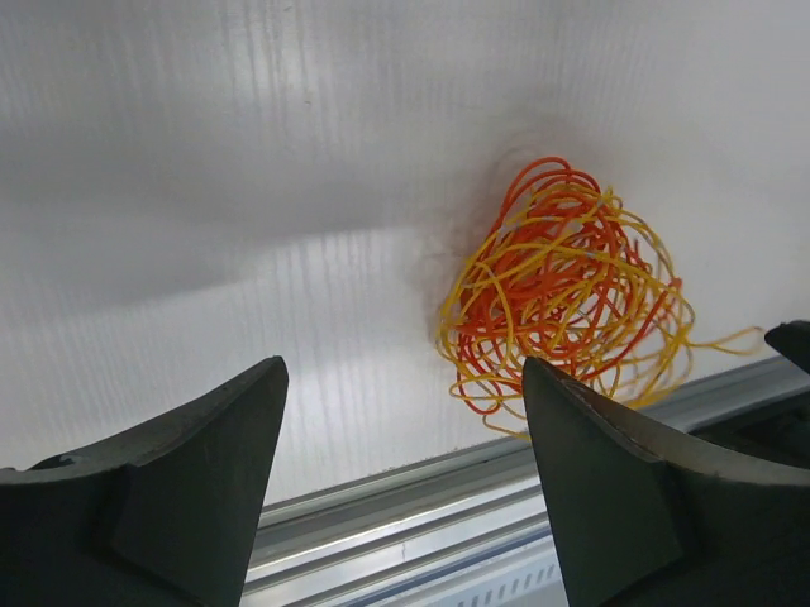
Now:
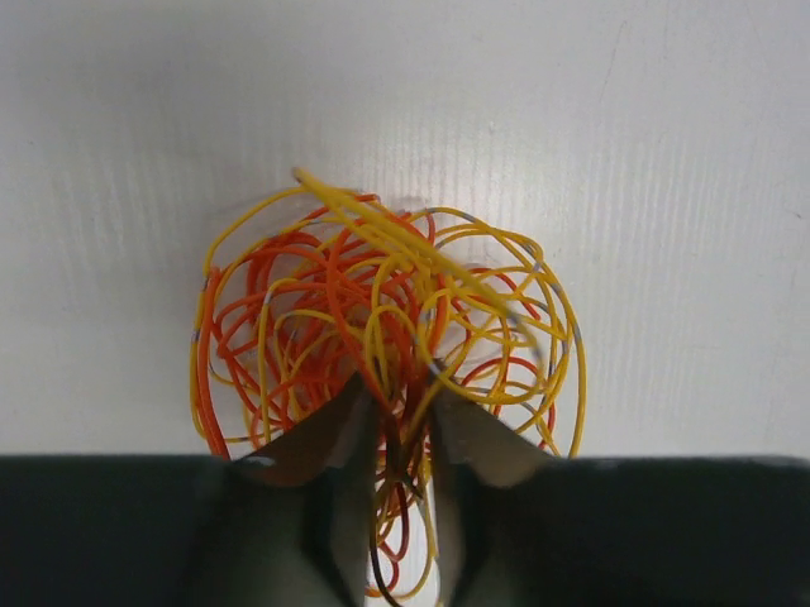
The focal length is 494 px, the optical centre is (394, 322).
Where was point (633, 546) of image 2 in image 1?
on the gripper
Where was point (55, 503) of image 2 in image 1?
on the gripper
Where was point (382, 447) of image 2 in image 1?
on the gripper
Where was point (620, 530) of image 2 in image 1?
on the gripper
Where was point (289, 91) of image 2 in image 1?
out of view
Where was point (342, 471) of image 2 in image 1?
on the gripper
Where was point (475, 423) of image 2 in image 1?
on the gripper
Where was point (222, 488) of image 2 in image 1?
on the gripper
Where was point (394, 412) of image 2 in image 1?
moved
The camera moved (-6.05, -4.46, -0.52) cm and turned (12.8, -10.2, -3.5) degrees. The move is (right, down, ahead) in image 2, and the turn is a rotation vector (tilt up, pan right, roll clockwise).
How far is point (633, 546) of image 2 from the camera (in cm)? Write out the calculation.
In image 1: it moves with the camera, so can't triangulate
Estimated depth ≈ 2.8 cm
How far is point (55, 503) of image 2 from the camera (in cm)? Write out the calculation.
In image 1: it moves with the camera, so can't triangulate
Estimated depth ≈ 3.1 cm
